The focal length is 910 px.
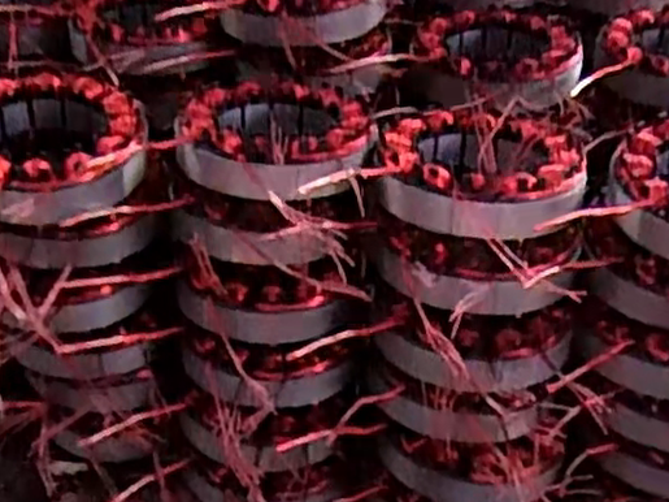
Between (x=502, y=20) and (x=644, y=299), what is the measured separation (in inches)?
7.91

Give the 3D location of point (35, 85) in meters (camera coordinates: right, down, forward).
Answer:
(-0.134, -0.074, 0.406)

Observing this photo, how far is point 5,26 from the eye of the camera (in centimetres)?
49.6

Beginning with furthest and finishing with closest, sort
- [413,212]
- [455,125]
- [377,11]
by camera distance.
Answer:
[377,11], [455,125], [413,212]

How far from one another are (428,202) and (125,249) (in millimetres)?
138

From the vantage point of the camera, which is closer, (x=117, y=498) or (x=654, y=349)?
(x=654, y=349)

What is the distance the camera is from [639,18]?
20.66 inches

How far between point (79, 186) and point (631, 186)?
0.222 meters

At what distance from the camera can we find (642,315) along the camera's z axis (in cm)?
38.3

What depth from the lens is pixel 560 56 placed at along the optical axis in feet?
1.522

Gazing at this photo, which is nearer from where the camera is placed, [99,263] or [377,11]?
[99,263]

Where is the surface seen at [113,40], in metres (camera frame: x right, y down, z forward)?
(-0.115, -0.109, 0.471)

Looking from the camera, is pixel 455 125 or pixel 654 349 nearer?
pixel 654 349

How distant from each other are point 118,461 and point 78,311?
82mm

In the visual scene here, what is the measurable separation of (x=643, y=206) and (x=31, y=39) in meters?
0.335

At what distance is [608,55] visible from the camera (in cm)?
48.8

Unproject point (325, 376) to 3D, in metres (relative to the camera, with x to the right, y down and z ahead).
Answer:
(-0.004, 0.057, 0.414)

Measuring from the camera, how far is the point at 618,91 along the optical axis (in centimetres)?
49.5

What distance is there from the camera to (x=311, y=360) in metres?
0.412

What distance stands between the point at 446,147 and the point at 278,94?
0.271 ft

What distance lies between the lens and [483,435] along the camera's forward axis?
1.283ft

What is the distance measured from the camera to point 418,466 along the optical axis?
0.412 meters

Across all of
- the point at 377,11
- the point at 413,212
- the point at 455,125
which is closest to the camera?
the point at 413,212
